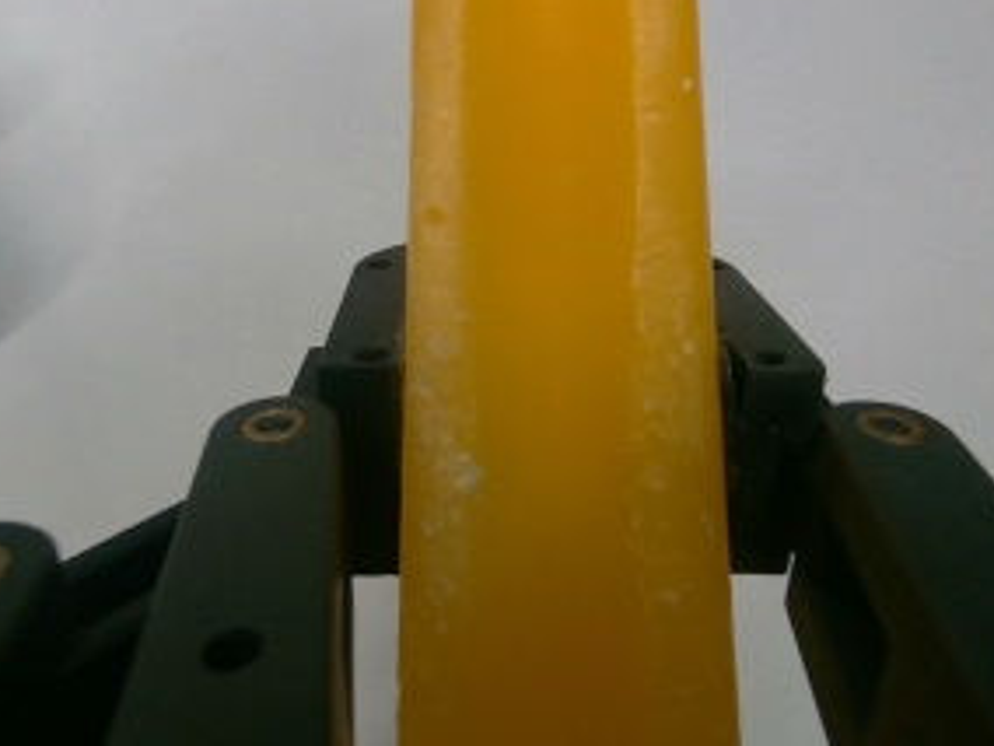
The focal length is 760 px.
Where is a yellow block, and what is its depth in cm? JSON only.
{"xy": [565, 509], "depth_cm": 7.3}
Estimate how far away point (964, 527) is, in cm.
6.3
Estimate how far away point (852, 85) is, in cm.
23.6
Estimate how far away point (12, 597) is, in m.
0.06
